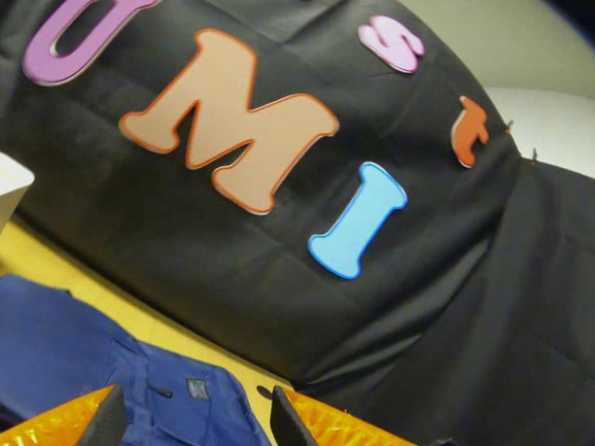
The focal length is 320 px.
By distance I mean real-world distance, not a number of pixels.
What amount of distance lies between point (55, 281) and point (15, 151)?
32.7cm

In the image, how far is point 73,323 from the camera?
25.1cm

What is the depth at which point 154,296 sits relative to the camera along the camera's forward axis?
0.571 metres

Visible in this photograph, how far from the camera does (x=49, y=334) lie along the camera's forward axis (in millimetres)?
205

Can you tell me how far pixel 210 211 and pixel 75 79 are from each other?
414 mm

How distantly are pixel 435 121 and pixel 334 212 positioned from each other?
41.4cm

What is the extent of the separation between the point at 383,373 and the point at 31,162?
3.584 feet

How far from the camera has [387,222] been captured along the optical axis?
738mm

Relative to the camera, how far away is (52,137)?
0.440 m

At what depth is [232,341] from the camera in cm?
64.8

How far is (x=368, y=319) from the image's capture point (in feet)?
2.507

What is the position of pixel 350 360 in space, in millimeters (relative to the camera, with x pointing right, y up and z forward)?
(165, -408, 767)

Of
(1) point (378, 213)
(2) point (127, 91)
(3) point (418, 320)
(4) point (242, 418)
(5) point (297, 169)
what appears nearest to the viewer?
(4) point (242, 418)

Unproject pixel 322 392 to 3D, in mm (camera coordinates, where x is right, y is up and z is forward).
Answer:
(101, -526, 760)

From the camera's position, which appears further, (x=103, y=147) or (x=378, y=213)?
(x=378, y=213)

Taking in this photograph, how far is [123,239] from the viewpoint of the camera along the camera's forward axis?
53.0cm

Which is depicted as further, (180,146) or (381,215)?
(381,215)

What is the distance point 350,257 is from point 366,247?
0.048 m

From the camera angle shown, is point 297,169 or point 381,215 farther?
point 381,215

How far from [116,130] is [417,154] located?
2.243ft

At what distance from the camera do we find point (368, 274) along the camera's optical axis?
740 millimetres

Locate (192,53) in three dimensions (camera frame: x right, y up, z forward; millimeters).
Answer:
(-167, 371, 486)

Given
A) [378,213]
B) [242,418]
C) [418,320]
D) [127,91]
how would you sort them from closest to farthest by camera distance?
[242,418] → [127,91] → [378,213] → [418,320]
